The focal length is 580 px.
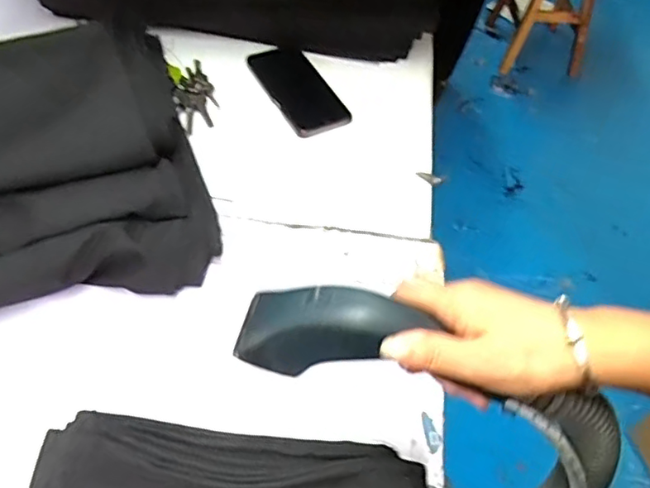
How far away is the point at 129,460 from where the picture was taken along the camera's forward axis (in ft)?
1.26

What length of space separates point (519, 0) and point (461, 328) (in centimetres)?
242.5

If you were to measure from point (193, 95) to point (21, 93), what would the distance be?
0.747 feet

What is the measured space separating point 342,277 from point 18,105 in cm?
34.1

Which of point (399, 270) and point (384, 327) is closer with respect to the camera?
point (384, 327)

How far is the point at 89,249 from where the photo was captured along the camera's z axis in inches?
20.10

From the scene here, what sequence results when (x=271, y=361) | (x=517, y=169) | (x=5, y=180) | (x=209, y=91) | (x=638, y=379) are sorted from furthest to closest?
(x=517, y=169), (x=209, y=91), (x=5, y=180), (x=271, y=361), (x=638, y=379)

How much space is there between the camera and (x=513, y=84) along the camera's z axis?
2352 millimetres

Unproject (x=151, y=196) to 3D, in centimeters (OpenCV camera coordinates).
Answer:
(-15.9, -4.4, 53.2)

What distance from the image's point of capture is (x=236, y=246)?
0.60 meters

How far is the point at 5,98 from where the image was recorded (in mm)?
537

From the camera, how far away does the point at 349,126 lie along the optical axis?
724 millimetres

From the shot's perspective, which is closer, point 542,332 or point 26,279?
point 542,332

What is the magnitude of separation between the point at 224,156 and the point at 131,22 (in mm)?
186

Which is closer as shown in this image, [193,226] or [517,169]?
[193,226]

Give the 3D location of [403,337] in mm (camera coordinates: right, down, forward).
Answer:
(47, 56, 351)

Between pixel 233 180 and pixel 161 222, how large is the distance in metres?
0.14

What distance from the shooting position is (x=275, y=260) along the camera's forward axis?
1.941 ft

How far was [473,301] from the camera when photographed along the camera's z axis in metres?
0.36

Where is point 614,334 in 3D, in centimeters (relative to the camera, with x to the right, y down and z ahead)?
(17.0, 5.3, 34.1)

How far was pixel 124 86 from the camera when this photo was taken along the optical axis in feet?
1.71

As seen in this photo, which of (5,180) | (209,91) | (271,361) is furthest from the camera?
(209,91)

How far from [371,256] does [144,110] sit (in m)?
0.26
